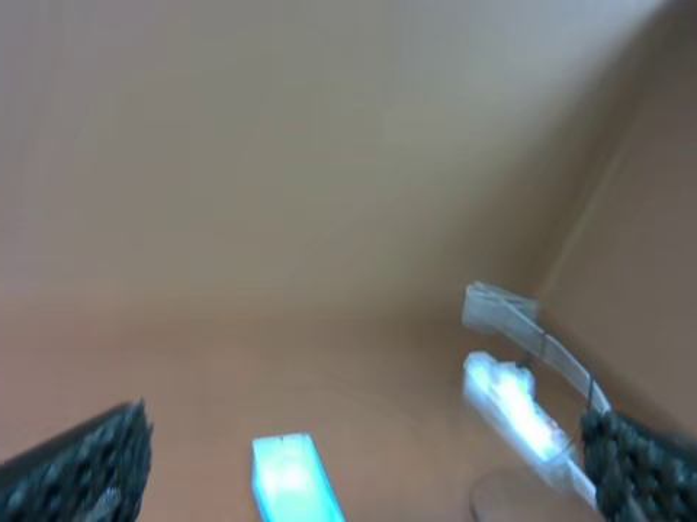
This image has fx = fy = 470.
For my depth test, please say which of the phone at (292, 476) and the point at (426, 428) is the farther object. The point at (426, 428)
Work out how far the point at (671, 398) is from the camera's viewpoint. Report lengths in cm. 86 centimeters
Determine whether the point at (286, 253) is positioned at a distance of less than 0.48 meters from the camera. No
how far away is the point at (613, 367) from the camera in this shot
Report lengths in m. 0.96 meters
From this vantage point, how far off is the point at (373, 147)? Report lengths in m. 0.72 meters
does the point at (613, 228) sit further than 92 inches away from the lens No
